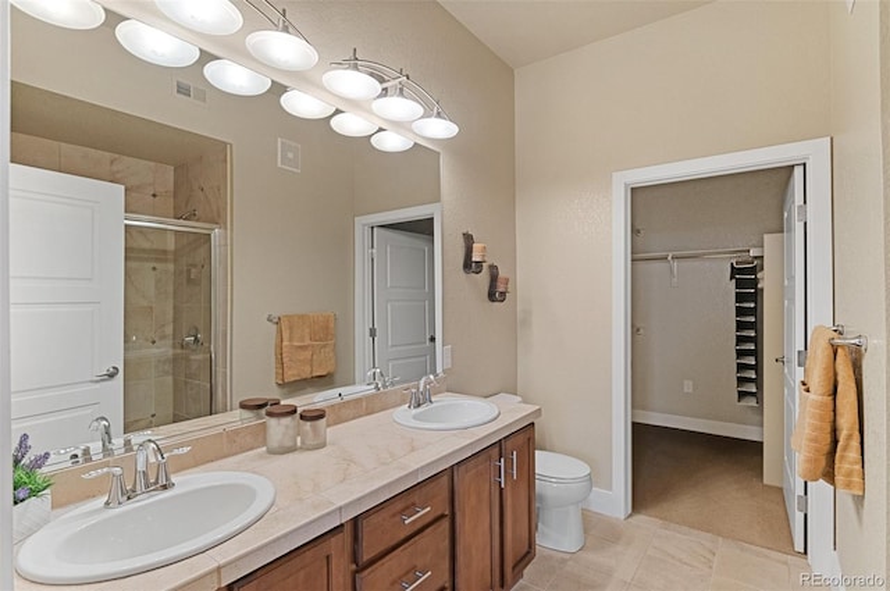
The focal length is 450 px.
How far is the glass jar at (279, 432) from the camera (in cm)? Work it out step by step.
Edges: (280, 403), (280, 454)
Actual size ≈ 16.9 cm
Size in the image = 454 - 403 = 51 px
Distance from the camera = focal length · actual size / size in the image = 450 · 16.9 / 51 = 149.1 cm
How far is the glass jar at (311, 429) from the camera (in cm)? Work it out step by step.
Edges: (312, 407), (313, 449)
Actual size ≈ 14.5 cm
Size in the image = √((313 - 312)² + (449 - 407)²) = 42 px
Distance from the camera = focal length · actual size / size in the image = 450 · 14.5 / 42 = 155.4 cm
